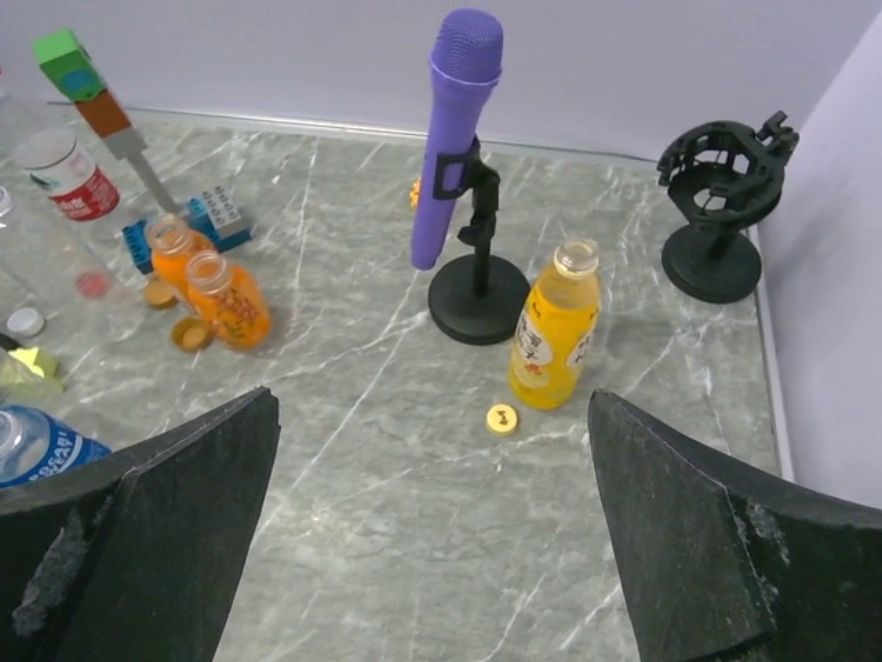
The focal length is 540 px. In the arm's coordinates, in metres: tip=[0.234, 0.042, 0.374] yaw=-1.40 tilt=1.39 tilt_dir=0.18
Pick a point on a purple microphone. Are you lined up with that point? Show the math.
Purple microphone: pixel (466, 54)
Where the gripper would land if lowered straight down: (468, 557)
Offset right in the image: about 0.009 m
Offset up in the image: about 0.256 m
Image right, in the arm's axes = (cos(yaw), sin(yaw)) = (cos(-1.40), sin(-1.40)) = (0.170, -0.985)
Image up, in the arm's axes = (-sin(yaw), cos(yaw)) = (0.985, 0.170)
Move = offset right * image right + offset up * image up = 0.009 * (0.170, -0.985) + 0.256 * (0.985, 0.170) = (0.254, 0.035) m
Goal = tip + move = (0.234, 0.042) + (0.254, 0.035) = (0.488, 0.077) m
Distance to move = sqrt(0.254^2 + 0.035^2) = 0.256 m
Lined up (within 0.02 m)? 0.256 >= 0.02, so no
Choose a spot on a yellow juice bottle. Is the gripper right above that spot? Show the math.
Yellow juice bottle: pixel (558, 317)
Where the gripper would land if lowered straight down: (468, 557)
Offset right in the image: about 0.074 m
Offset up in the image: about 0.153 m
Image right, in the arm's axes = (cos(yaw), sin(yaw)) = (cos(-1.40), sin(-1.40)) = (0.170, -0.985)
Image up, in the arm's axes = (-sin(yaw), cos(yaw)) = (0.985, 0.170)
Move = offset right * image right + offset up * image up = 0.074 * (0.170, -0.985) + 0.153 * (0.985, 0.170) = (0.163, -0.047) m
Goal = tip + move = (0.234, 0.042) + (0.163, -0.047) = (0.397, -0.005) m
Distance to move = sqrt(0.163^2 + (-0.047)^2) = 0.170 m
Lined up (within 0.02 m)? 0.170 >= 0.02, so no
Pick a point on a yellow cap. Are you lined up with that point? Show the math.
Yellow cap: pixel (500, 414)
Where the gripper would land if lowered straight down: (468, 557)
Offset right in the image: about 0.034 m
Offset up in the image: about 0.130 m
Image right, in the arm's axes = (cos(yaw), sin(yaw)) = (cos(-1.40), sin(-1.40)) = (0.170, -0.985)
Image up, in the arm's axes = (-sin(yaw), cos(yaw)) = (0.985, 0.170)
Move = offset right * image right + offset up * image up = 0.034 * (0.170, -0.985) + 0.130 * (0.985, 0.170) = (0.134, -0.011) m
Goal = tip + move = (0.234, 0.042) + (0.134, -0.011) = (0.368, 0.031) m
Distance to move = sqrt(0.134^2 + (-0.011)^2) = 0.134 m
Lined up (within 0.02 m)? 0.134 >= 0.02, so no
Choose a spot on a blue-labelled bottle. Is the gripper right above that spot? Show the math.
Blue-labelled bottle: pixel (37, 447)
Where the gripper would land if lowered straight down: (468, 557)
Offset right in the image: about -0.278 m
Offset up in the image: about 0.045 m
Image right, in the arm's axes = (cos(yaw), sin(yaw)) = (cos(-1.40), sin(-1.40)) = (0.170, -0.985)
Image up, in the arm's axes = (-sin(yaw), cos(yaw)) = (0.985, 0.170)
Move = offset right * image right + offset up * image up = -0.278 * (0.170, -0.985) + 0.045 * (0.985, 0.170) = (-0.003, 0.281) m
Goal = tip + move = (0.234, 0.042) + (-0.003, 0.281) = (0.231, 0.323) m
Distance to move = sqrt((-0.003)^2 + 0.281^2) = 0.281 m
Lined up (within 0.02 m)? 0.281 >= 0.02, so no
